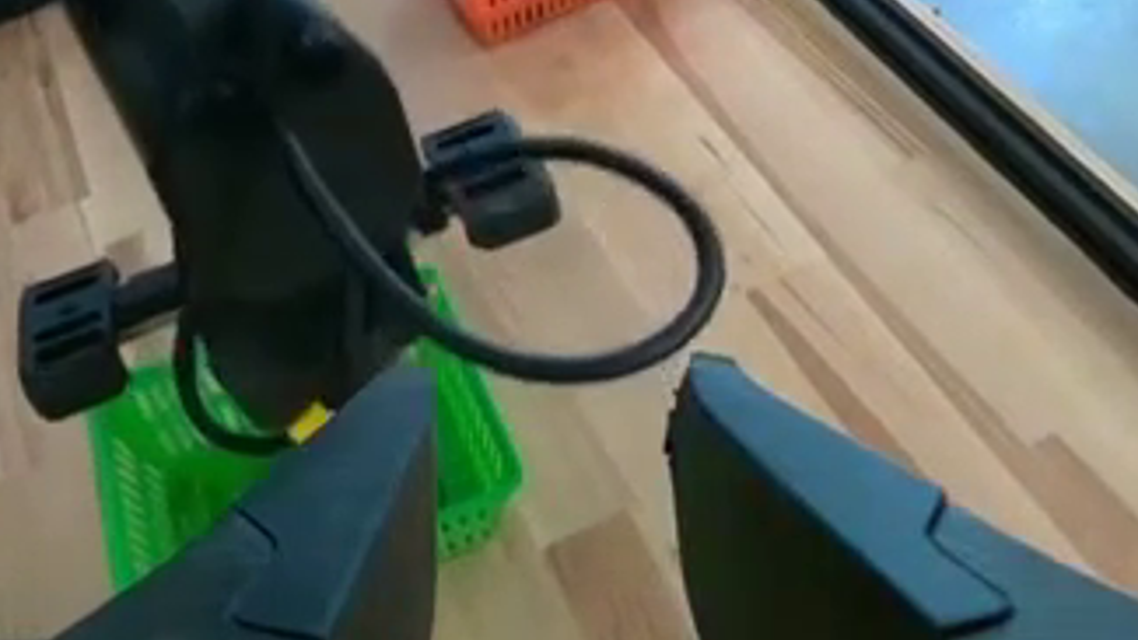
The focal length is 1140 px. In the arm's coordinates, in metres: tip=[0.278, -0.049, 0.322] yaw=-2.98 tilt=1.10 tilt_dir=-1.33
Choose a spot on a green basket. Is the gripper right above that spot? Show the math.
Green basket: pixel (169, 480)
Spot straight below the gripper: below the picture
Error right in the picture ≈ -0.187 m
Error up in the picture ≈ 0.178 m
Picture right, in the arm's axes = (cos(yaw), sin(yaw)) = (cos(-2.98), sin(-2.98)) = (-0.987, -0.161)
Picture up, in the arm's axes = (-sin(yaw), cos(yaw)) = (0.161, -0.987)
Move = error right * picture right + error up * picture up = -0.187 * (-0.987, -0.161) + 0.178 * (0.161, -0.987) = (0.213, -0.146) m
Target = tip + move = (0.278, -0.049) + (0.213, -0.146) = (0.491, -0.195) m
Distance to move = sqrt(0.213^2 + (-0.146)^2) = 0.258 m
Lined up (within 0.02 m)? 0.258 >= 0.02, so no
